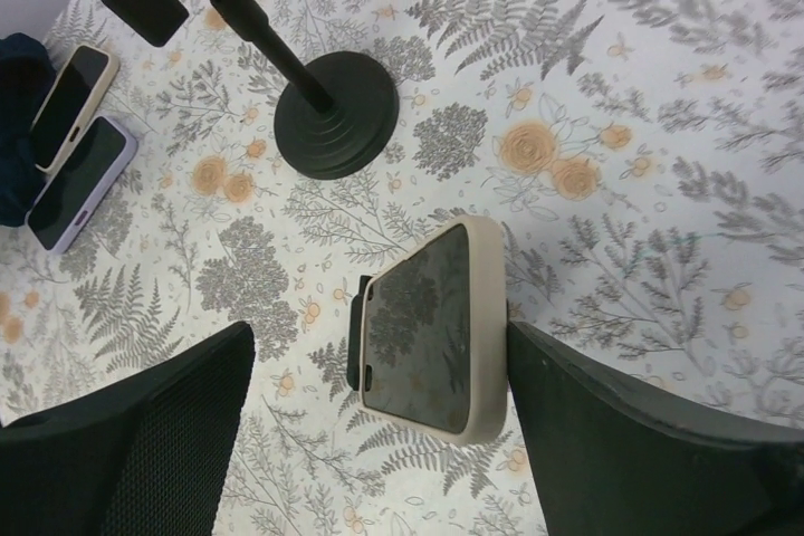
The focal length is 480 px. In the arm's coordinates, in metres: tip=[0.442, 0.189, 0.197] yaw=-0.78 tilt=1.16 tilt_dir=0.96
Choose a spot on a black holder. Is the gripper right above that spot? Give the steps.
Black holder: pixel (340, 103)
Where the gripper would land: (419, 345)
Gap right in the image ≈ -0.102 m
Gap up in the image ≈ 0.210 m
Image right, in the arm's axes = (cos(yaw), sin(yaw)) = (cos(-0.78), sin(-0.78)) = (0.711, -0.703)
Image up, in the arm's axes = (-sin(yaw), cos(yaw)) = (0.703, 0.711)
Move = gap right × image right + gap up × image up = -0.102 × (0.711, -0.703) + 0.210 × (0.703, 0.711) = (0.075, 0.221) m
New position = tip + move = (0.442, 0.189) + (0.075, 0.221) = (0.517, 0.410) m
Distance to move = √(0.075² + 0.221²) = 0.233 m
Lined up (within 0.02 m)? 0.233 ≥ 0.02, so no
